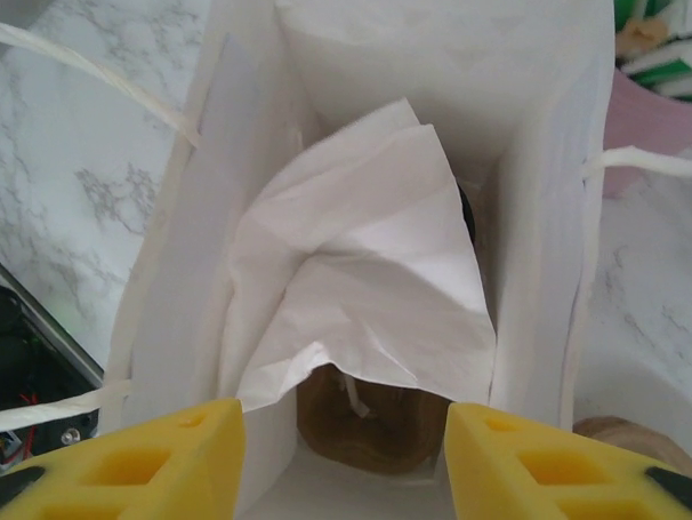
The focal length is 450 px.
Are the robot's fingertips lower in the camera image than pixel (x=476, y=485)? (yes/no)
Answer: No.
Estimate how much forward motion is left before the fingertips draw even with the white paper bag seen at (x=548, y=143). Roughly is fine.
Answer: 9 centimeters.
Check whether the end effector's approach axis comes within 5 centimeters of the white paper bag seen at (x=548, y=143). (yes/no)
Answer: No
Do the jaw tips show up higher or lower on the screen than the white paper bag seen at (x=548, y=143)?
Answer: Lower.
